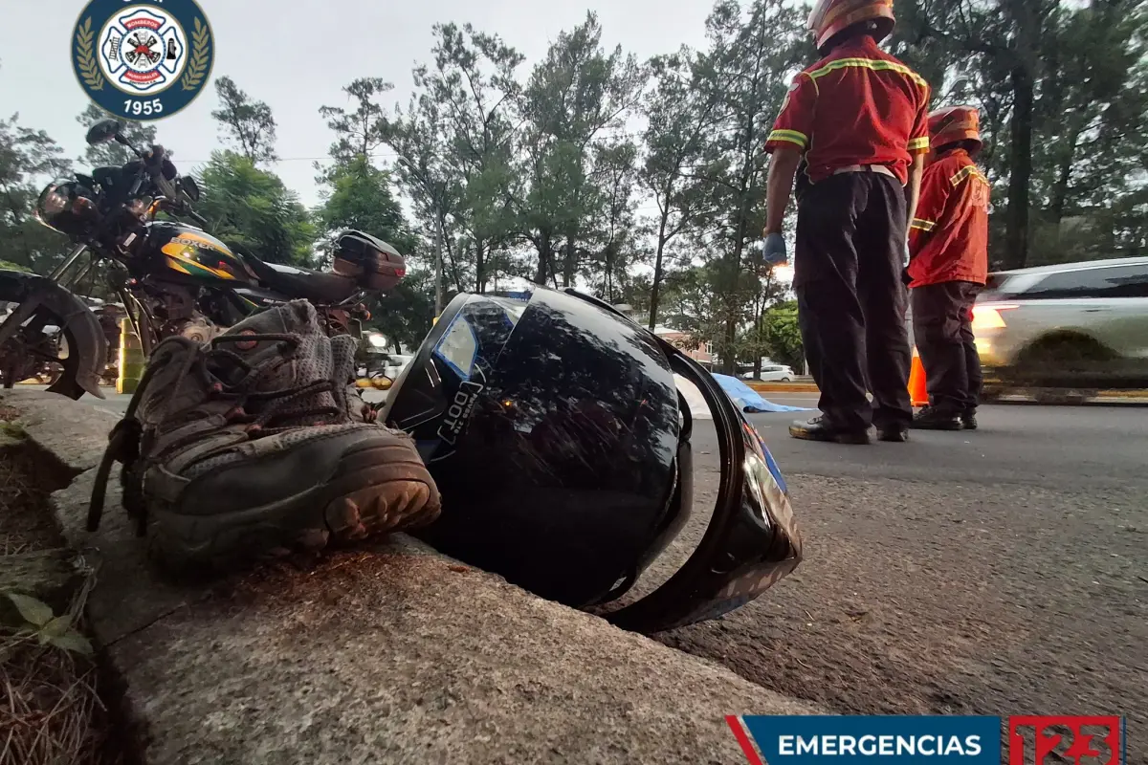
1. What's the distance between the black motorcycle helmet at (585, 460) and the worn sneaker at (257, 449) in millimetres?
about 195 mm
